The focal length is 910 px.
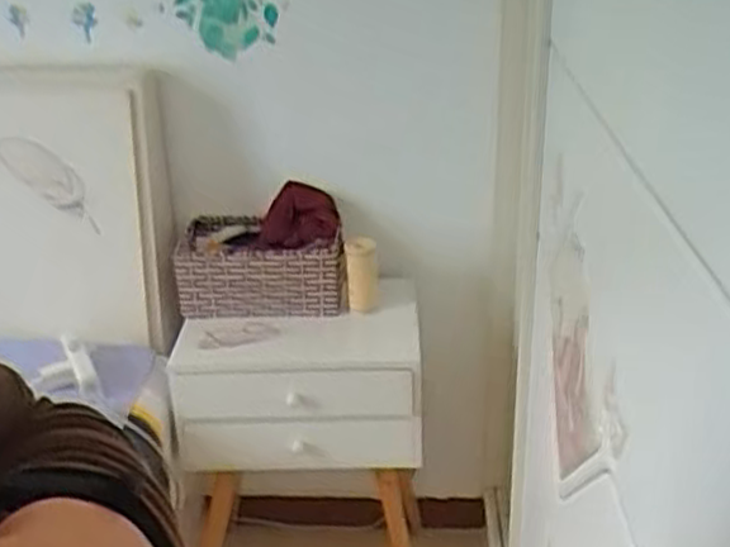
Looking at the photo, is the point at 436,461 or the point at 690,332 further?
the point at 436,461

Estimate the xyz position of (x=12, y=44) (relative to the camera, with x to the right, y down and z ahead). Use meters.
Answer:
(-0.562, -0.364, 1.442)

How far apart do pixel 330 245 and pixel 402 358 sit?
221 millimetres

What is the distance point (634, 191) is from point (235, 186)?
94.6 cm

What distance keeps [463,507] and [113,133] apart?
1.047 metres

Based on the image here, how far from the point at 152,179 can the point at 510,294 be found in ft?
1.961

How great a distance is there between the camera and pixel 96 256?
145.5cm

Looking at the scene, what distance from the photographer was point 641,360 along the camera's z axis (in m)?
0.936

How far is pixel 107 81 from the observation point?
140.9 cm

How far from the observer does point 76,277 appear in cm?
146.1

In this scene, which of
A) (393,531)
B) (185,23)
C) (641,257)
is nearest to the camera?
(641,257)

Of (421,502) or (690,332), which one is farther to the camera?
(421,502)

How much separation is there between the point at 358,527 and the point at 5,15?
118.2 cm

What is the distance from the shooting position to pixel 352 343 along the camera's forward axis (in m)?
1.439

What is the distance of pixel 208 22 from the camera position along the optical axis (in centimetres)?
138.0

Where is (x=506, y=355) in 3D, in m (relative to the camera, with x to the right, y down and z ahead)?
(0.244, 0.141, 1.566)

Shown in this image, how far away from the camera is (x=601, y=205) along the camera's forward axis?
30.13 inches

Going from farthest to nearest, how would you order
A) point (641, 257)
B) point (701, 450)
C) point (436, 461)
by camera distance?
point (436, 461) > point (701, 450) > point (641, 257)

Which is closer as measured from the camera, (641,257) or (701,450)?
(641,257)

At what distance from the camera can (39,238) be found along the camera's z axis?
4.776ft

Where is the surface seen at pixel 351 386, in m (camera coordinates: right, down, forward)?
(-0.021, 0.176, 1.404)

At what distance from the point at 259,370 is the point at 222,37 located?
513 millimetres

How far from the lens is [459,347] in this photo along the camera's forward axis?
1.651 meters
